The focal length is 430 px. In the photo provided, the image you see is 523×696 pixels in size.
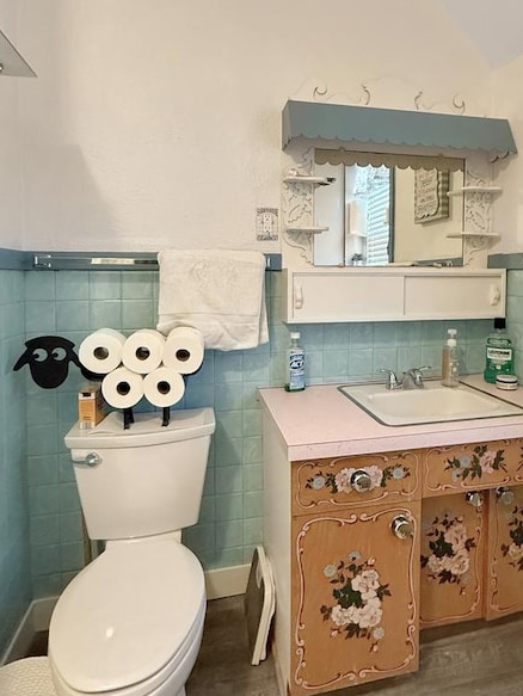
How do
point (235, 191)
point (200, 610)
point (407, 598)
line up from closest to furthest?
point (200, 610), point (407, 598), point (235, 191)

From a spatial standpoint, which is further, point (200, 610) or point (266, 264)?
point (266, 264)

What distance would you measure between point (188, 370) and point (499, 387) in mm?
1202

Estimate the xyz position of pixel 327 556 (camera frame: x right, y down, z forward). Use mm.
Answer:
(189, 576, 1244)

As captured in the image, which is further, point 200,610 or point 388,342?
point 388,342

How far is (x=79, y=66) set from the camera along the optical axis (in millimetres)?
1443

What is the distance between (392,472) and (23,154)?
1.55 metres

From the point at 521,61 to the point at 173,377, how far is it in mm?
1741

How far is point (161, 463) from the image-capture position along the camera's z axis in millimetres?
1395

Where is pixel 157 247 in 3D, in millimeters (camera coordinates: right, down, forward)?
(-371, -367, 1569)

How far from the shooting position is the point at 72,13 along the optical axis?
4.65 ft

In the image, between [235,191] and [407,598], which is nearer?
[407,598]

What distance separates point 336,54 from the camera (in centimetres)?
157

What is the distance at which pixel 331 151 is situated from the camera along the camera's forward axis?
5.21ft

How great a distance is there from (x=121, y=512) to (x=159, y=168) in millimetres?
1149

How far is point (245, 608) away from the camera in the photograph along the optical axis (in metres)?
1.72

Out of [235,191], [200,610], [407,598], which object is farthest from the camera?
[235,191]

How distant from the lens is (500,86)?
164cm

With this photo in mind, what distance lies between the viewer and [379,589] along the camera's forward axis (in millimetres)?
1287

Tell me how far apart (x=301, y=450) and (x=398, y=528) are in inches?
14.9

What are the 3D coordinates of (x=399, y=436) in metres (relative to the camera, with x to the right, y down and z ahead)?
(0.39, 0.24, 1.21)

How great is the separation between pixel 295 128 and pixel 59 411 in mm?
1285

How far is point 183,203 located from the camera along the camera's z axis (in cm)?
156
